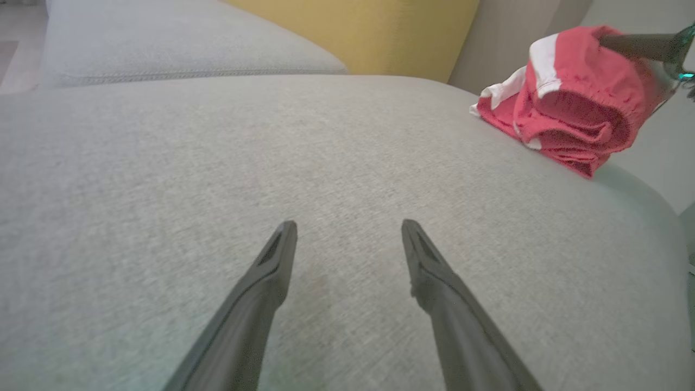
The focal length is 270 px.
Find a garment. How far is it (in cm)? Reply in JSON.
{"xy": [573, 105], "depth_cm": 27.7}
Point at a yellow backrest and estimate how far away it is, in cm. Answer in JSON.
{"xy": [392, 37], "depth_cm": 60.3}
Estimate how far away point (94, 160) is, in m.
0.14
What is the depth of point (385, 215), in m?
0.15
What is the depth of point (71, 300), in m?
0.09
